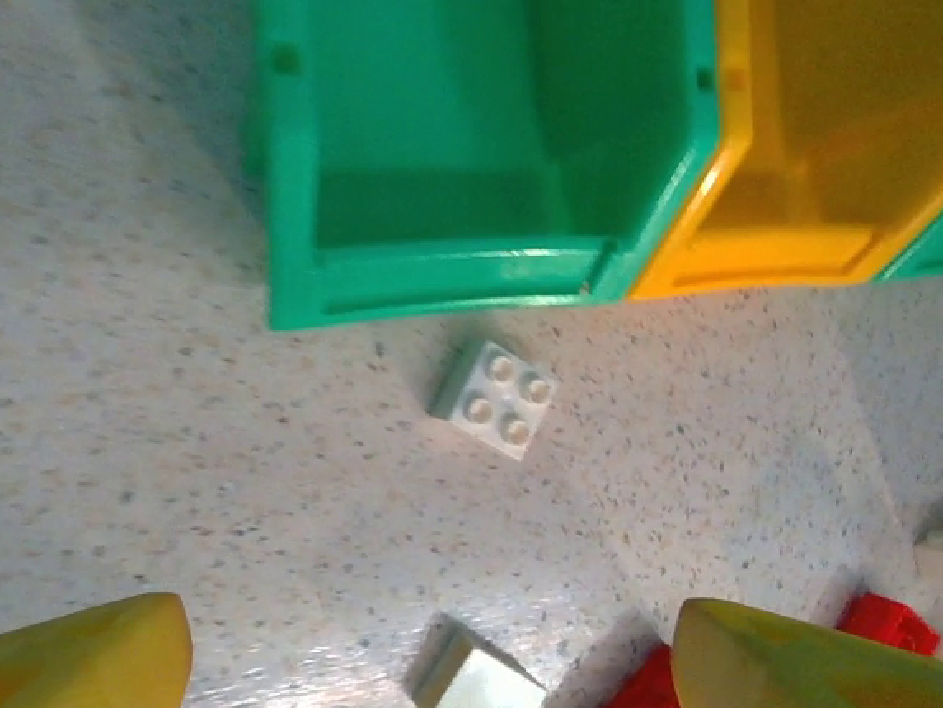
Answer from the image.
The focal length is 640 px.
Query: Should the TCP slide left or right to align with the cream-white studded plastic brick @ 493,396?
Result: right
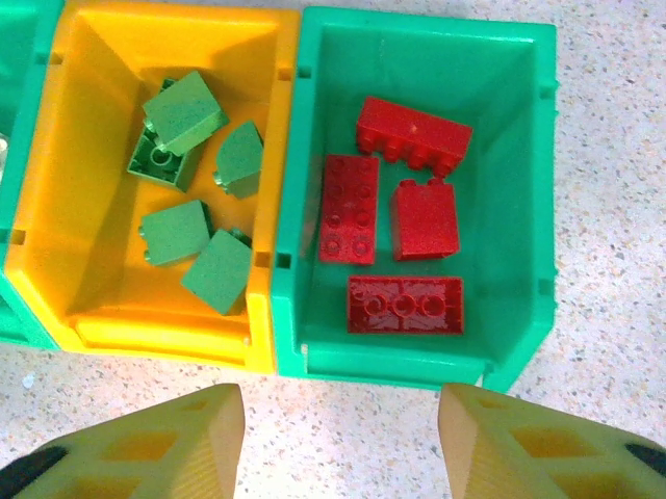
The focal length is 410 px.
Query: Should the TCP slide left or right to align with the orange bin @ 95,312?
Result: left
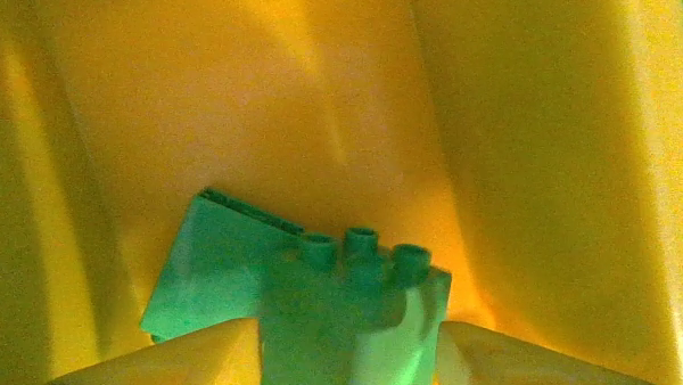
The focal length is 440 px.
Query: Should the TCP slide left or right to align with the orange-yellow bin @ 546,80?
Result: right
